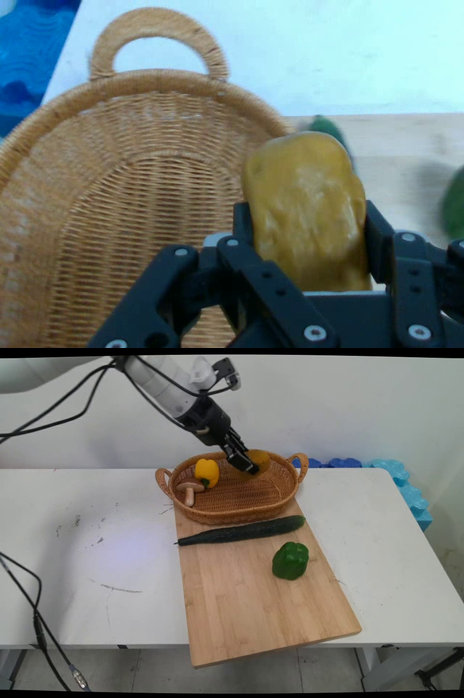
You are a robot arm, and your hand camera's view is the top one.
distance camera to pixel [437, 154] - 41.7 centimetres
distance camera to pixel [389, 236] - 15.4 centimetres
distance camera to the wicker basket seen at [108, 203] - 38.9 centimetres
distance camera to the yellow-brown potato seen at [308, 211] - 17.0 centimetres
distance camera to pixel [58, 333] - 34.8 centimetres
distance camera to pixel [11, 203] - 34.9 centimetres
